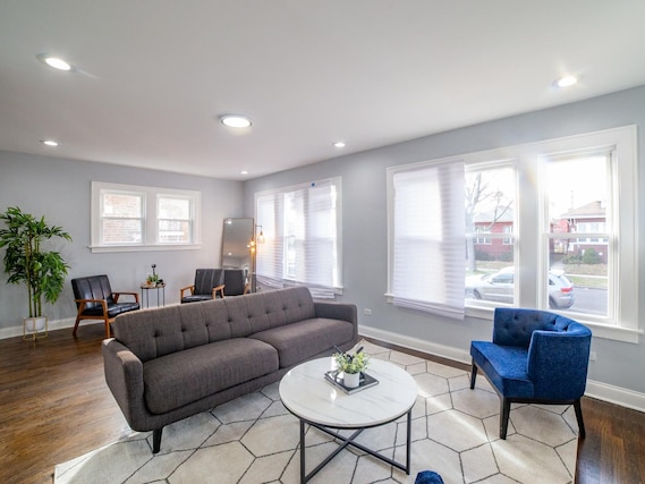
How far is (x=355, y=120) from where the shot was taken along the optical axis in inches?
121

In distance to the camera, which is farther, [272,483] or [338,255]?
[338,255]

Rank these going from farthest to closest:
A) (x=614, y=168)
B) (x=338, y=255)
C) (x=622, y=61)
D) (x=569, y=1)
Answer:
(x=338, y=255) > (x=614, y=168) > (x=622, y=61) > (x=569, y=1)

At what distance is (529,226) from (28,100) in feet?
15.1

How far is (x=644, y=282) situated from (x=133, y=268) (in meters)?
6.56

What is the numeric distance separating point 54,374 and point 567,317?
4.86 meters

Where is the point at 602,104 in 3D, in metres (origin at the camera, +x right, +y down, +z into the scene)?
(2.35, -1.15, 2.42)

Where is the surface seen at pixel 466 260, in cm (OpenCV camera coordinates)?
(161, 20, 327)

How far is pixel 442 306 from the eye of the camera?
3.35 m

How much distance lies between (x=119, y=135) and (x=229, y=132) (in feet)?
4.20

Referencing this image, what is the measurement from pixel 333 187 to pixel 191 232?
10.4 ft

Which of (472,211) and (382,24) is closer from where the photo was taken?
(382,24)

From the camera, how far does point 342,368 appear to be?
6.36 ft

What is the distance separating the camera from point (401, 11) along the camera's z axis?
1567mm

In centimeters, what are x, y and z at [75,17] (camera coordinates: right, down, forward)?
(-130, -119, 166)

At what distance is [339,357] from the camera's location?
79.9 inches

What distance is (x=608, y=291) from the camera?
2503 mm

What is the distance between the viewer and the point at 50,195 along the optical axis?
465cm

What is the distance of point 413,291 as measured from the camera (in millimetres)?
3636

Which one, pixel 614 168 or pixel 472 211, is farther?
pixel 472 211

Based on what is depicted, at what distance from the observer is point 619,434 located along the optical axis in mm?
2013

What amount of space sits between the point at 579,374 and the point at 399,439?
4.20 ft

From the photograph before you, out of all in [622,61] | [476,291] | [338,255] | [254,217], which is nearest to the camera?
[622,61]
